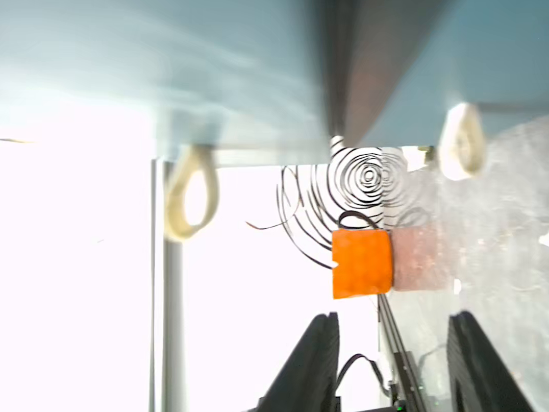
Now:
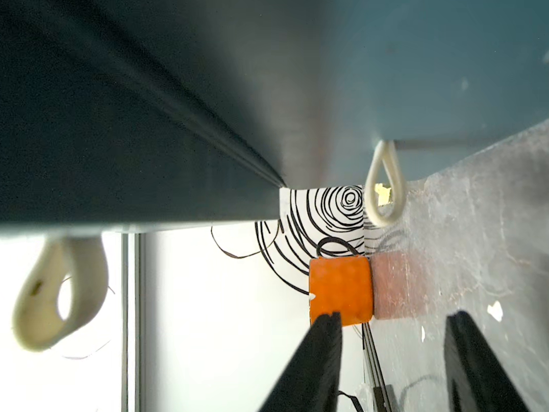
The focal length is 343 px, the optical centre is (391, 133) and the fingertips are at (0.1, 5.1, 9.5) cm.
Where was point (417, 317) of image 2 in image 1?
[450, 273]
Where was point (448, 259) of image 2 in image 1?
[493, 205]
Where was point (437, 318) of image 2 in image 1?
[476, 267]
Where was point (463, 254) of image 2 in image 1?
[513, 195]
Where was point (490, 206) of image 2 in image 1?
out of view
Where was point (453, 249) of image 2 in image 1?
[500, 194]
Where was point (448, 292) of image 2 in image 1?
[492, 237]
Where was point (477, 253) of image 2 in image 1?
[531, 190]
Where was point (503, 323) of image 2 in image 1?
out of view
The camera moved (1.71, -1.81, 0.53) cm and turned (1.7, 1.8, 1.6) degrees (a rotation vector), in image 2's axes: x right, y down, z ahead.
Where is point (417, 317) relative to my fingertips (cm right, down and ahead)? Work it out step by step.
Same point in image 1: (450, 273)
Lens distortion: small
With the camera's turn undone = (450, 273) rotated by (-1.7, -1.8, -1.6) degrees = (444, 283)
Shift in y = 283 - 317 = -34 px
Pixels from centre = 283 - 133 = 150 px
Depth = (focal length * move down - pixels from centre * move ahead) / shift = (343 * (-1.81) - 150 * 0.53) / (-34) = (-620.83 - 79.5) / (-34) = -700.33 / (-34) = 20.6 cm
Right of the camera: about 1.5 cm
Down from the camera: about 10.3 cm
Offset = (right, down, depth) - fingertips = (1.5, 10.3, 20.6) - (0.1, 5.1, 9.5) = (1.4, 5.2, 11.1) cm
Would closing now pinch that exact spot? no
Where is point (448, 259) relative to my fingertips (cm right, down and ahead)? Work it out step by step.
Same point in image 1: (493, 205)
Lens distortion: small, but non-square pixels can throw off triangulation
Depth by eye: about 15.1 cm
Right of the camera: about 2.5 cm
Down from the camera: about 5.2 cm
Offset = (right, down, depth) - fingertips = (2.5, 5.2, 15.1) - (0.1, 5.1, 9.5) = (2.4, 0.1, 5.6) cm
Would closing now pinch that exact spot? no
